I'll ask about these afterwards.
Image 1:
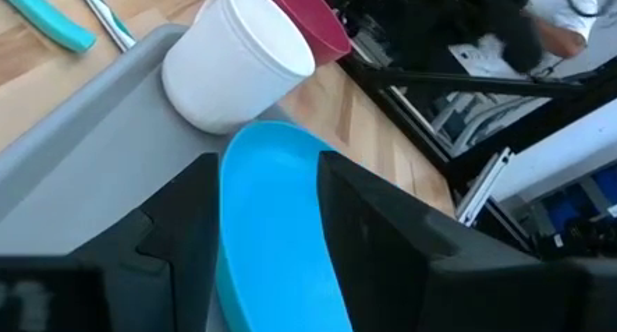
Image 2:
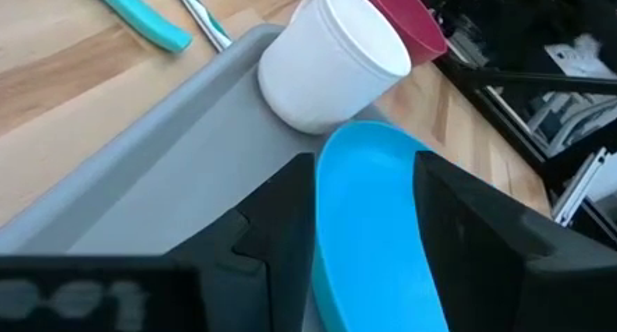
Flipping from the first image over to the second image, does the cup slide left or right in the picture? right
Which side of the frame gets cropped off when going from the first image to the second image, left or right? right
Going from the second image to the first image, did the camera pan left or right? right
